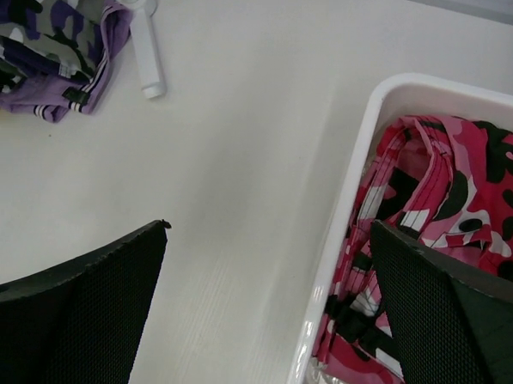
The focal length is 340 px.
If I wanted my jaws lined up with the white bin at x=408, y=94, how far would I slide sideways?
Right by 13.1 cm.
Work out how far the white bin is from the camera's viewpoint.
Roughly 31.6 cm.
